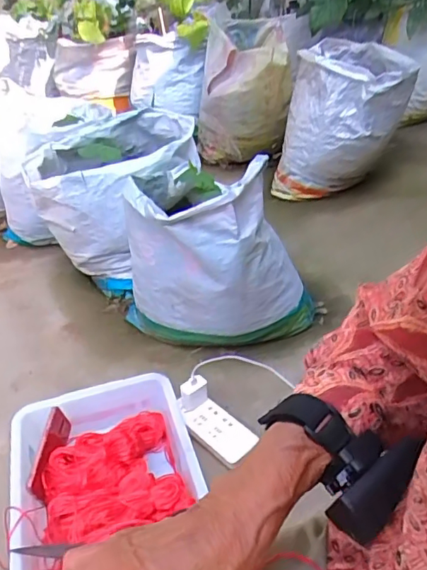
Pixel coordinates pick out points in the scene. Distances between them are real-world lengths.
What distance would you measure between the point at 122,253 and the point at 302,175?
0.725m

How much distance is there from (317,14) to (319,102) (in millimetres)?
850

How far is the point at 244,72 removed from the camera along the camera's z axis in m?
1.876

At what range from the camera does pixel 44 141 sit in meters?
1.424

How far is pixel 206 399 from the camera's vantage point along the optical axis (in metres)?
1.056

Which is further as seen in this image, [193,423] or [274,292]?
[274,292]

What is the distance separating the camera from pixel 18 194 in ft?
5.382

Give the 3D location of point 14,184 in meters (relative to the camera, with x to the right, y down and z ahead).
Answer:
(-0.624, -0.313, 1.612)

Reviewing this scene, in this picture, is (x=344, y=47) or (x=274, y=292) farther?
(x=344, y=47)

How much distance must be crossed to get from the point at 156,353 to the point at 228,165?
1112 mm

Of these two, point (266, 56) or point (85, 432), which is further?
point (266, 56)

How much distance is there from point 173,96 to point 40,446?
1.691 metres

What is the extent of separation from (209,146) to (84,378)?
3.920ft

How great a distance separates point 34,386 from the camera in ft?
3.975

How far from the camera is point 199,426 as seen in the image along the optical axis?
100.1 cm

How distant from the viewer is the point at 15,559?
0.734 metres

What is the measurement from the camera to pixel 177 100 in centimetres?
221.2

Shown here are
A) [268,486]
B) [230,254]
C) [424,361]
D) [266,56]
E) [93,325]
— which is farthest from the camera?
[266,56]

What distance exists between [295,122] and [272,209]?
303 millimetres

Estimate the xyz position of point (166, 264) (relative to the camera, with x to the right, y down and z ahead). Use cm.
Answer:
(-10.2, -4.3, 111.6)

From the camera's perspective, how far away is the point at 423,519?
28.3cm

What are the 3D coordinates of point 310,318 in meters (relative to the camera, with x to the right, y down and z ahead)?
(0.241, 0.084, 1.274)

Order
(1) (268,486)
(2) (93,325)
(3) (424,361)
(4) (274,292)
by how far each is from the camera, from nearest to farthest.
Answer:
(1) (268,486) < (3) (424,361) < (4) (274,292) < (2) (93,325)
